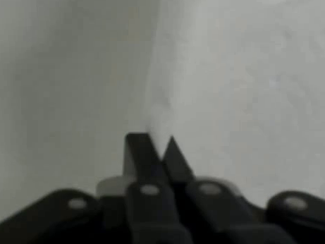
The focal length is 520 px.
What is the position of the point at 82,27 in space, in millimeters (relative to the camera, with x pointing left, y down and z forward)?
(32, -38, 206)

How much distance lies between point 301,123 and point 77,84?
8.9cm

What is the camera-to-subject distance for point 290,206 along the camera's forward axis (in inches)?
5.02

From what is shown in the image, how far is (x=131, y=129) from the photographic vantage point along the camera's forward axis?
0.218 m

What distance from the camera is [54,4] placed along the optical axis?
20.3cm

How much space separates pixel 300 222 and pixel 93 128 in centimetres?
11.2

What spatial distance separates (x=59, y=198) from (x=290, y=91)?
125mm

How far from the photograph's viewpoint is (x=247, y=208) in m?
0.128

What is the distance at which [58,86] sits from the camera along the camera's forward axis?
0.211 metres

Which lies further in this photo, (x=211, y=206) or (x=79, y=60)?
(x=79, y=60)

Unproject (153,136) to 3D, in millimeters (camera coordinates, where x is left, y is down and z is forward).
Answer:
(3, 5, 166)

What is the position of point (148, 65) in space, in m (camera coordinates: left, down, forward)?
(0.006, -0.023, 0.212)

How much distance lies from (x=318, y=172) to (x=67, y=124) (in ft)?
0.336

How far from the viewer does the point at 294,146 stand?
0.221 m

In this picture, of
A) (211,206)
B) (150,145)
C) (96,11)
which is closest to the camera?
(211,206)

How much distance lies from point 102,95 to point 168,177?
81 millimetres

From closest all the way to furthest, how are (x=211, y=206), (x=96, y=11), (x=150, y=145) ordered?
(x=211, y=206) < (x=150, y=145) < (x=96, y=11)

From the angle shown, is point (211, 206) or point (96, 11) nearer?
point (211, 206)

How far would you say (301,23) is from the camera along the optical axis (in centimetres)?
20.9

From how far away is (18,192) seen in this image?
8.70 inches

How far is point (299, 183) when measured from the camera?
22.5 centimetres
